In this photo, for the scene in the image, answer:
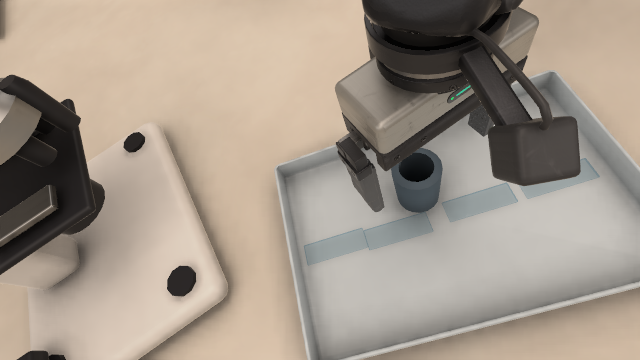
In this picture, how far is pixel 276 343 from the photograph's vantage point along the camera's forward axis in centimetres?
36.2

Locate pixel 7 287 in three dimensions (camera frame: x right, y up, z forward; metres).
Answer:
(-0.482, -0.166, 0.503)

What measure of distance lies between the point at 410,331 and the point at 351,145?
221 millimetres

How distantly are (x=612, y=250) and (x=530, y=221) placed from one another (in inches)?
2.79

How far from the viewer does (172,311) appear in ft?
1.23

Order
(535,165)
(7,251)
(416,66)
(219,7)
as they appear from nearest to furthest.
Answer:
(535,165) → (416,66) → (7,251) → (219,7)

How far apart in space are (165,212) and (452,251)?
366 mm

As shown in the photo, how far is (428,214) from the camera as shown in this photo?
37.7 cm

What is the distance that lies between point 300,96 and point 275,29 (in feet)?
0.61

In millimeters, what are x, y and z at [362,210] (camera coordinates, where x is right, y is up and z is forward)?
(52, -38, 401)

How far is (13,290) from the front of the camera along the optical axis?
1.631ft

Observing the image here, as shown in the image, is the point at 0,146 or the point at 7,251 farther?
the point at 7,251

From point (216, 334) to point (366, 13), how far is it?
0.38 meters

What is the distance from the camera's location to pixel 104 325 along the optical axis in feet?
1.28

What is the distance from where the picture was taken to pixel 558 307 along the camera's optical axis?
0.922ft

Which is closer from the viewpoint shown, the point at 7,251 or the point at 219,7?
the point at 7,251

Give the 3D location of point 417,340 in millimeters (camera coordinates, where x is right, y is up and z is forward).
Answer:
(89, -146, 297)

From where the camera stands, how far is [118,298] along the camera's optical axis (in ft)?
1.32

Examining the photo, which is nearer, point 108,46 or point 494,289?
point 494,289

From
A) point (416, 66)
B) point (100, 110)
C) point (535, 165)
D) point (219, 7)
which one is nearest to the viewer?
point (535, 165)

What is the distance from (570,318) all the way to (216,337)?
36.7 cm

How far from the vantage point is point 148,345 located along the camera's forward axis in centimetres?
37.4

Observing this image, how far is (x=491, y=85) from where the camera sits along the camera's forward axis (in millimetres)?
140
